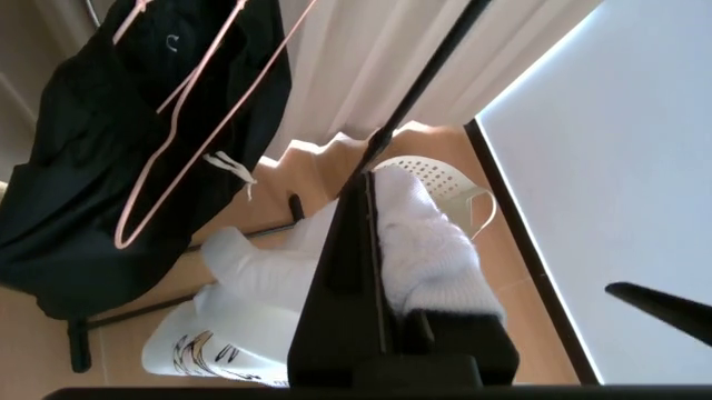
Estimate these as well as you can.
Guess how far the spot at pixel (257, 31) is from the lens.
Its depth is about 507 millimeters.
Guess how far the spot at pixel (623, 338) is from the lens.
Its depth is about 1354 millimeters.
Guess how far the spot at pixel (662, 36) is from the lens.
Its depth is about 1091 millimeters.
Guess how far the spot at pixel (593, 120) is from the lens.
Its depth is about 1310 millimeters.
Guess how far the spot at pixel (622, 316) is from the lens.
Its depth is about 1343 millimeters.
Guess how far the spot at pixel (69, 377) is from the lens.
Its depth is about 1048 millimeters.
